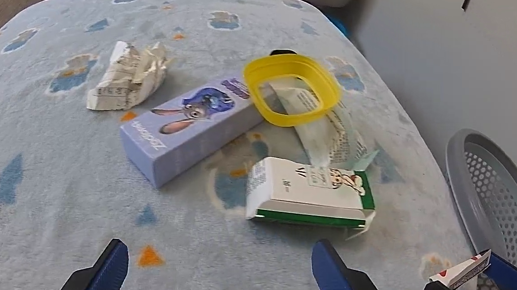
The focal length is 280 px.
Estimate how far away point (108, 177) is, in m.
0.194
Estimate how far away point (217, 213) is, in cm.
18.8
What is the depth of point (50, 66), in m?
0.280
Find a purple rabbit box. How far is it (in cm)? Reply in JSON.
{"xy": [169, 138], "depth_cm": 18.0}
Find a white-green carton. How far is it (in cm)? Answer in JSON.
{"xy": [284, 190], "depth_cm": 17.1}
